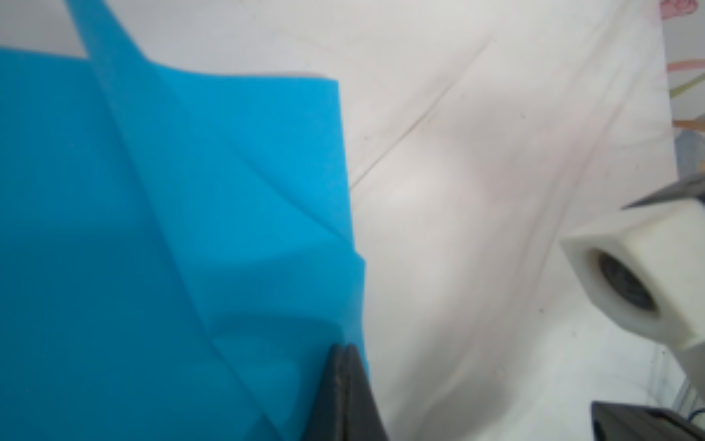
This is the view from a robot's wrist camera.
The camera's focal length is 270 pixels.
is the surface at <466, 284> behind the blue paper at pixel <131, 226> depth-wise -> Yes.
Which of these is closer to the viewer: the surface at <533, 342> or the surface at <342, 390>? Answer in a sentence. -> That would be the surface at <342, 390>.
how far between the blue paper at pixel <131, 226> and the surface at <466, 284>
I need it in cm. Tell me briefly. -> About 13.8 centimetres apart.
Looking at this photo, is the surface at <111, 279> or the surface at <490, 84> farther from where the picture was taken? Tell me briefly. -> The surface at <490, 84>.
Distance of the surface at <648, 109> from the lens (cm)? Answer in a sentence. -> I'd estimate 32.1 centimetres.
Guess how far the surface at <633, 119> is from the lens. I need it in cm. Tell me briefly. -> Somewhere near 29.0 centimetres.
